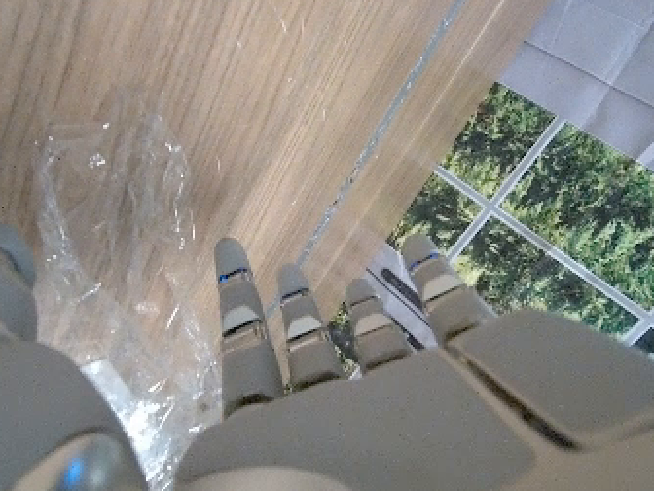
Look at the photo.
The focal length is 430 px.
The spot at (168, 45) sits 0.156 m from the camera.
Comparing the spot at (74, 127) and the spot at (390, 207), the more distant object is the spot at (390, 207).
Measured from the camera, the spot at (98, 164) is 0.154 m away.
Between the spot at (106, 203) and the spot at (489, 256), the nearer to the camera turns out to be the spot at (106, 203).
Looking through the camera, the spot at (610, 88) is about 0.546 m away.
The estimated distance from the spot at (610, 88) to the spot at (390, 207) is 0.257 m.
